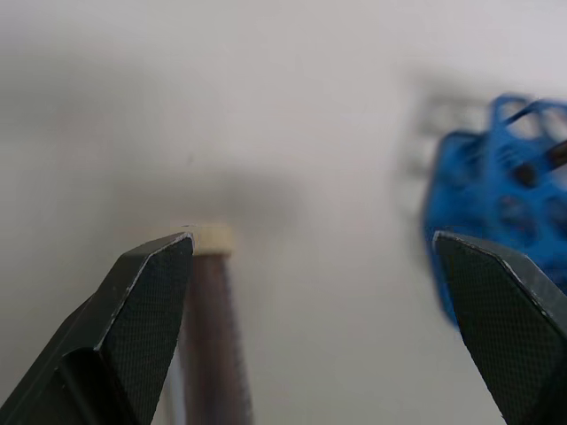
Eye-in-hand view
Operator: Guess how far the surface at (x=430, y=193) is from the lens.
Robot: 8.7 inches.
Operator: Give me the range from the camera to the surface at (x=438, y=244).
Robot: 3.9 inches.
Operator: How distant is the surface at (x=115, y=274) from the surface at (x=430, y=193)?
Robot: 7.8 inches.
Operator: Find the depth of the surface at (x=483, y=312).
Robot: 3.0 inches.
Operator: In the actual world, the surface at (x=522, y=301) is how far from the surface at (x=438, y=244)?
Robot: 1.4 inches.
